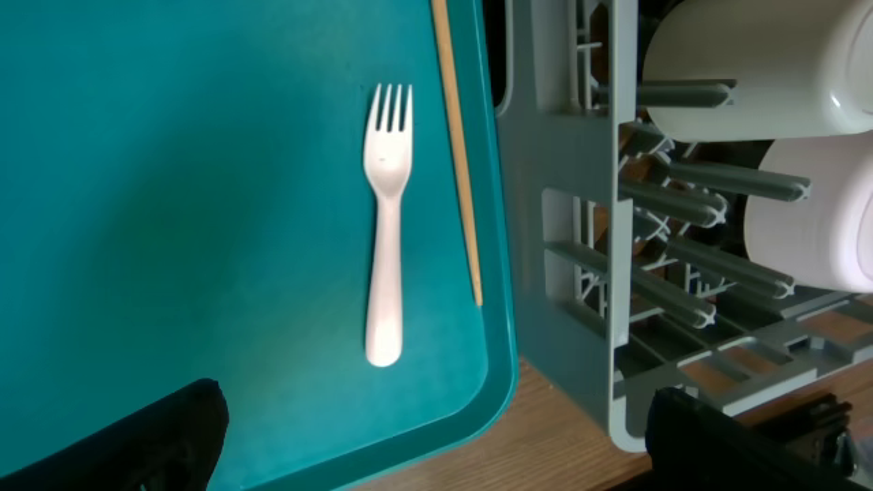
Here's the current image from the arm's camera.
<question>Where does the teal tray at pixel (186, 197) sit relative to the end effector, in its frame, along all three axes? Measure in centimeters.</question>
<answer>left 11.9 centimetres / up 0.1 centimetres / forward 12.7 centimetres</answer>
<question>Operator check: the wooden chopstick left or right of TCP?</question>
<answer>right</answer>
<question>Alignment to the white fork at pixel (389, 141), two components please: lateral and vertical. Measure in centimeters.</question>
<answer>left 2.4 centimetres / up 2.0 centimetres</answer>
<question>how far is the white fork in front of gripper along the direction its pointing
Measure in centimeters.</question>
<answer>roughly 15.7 centimetres</answer>
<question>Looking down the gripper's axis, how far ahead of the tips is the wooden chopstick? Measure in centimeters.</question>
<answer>roughly 16.6 centimetres</answer>
